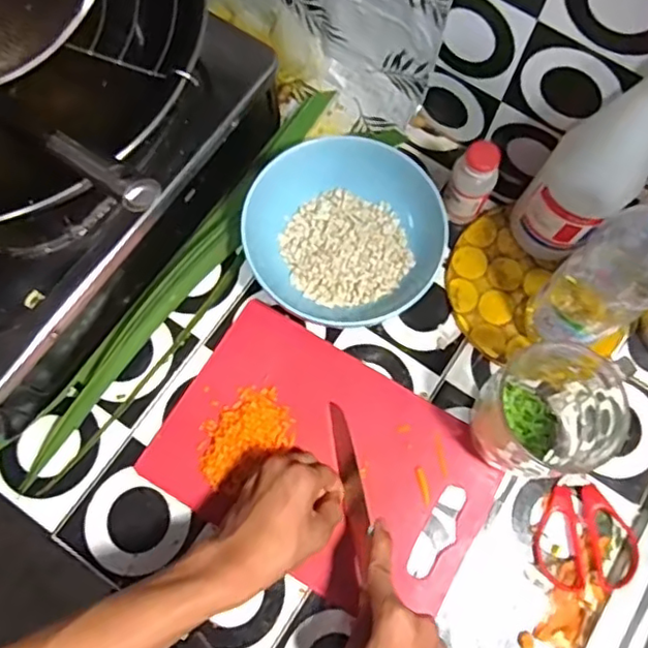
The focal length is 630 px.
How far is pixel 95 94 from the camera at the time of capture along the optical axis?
1.590ft

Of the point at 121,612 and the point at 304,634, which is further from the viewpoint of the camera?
the point at 304,634

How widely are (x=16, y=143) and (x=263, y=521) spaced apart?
0.339 m

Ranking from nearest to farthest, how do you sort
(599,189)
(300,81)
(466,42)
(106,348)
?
(599,189)
(466,42)
(106,348)
(300,81)

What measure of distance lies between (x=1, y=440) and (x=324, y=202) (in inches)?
13.67

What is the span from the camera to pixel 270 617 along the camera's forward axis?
1.717 feet

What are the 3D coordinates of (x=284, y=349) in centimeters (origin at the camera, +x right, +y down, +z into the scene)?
(-3.5, 2.3, 57.8)

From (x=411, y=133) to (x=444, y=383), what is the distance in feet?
0.837

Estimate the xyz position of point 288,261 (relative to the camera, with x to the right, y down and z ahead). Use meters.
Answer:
(-0.032, -0.058, 0.581)

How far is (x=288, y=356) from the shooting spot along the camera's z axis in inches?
22.68

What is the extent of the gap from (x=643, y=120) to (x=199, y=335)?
0.402m

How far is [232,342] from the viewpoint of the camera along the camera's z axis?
0.584 m

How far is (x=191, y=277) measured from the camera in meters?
0.576

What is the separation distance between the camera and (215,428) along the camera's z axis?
555mm

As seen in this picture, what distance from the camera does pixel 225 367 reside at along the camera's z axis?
576 mm

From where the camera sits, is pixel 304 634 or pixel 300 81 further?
pixel 300 81

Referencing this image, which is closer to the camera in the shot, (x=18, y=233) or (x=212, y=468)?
(x=18, y=233)

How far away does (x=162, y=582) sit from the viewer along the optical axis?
42.0 cm

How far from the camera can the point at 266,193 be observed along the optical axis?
1.846ft

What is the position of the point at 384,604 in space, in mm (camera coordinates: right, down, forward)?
(41, 186, 430)

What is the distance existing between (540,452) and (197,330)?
322mm

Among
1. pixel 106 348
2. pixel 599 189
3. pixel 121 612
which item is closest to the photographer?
pixel 121 612

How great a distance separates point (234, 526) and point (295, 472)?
0.186ft
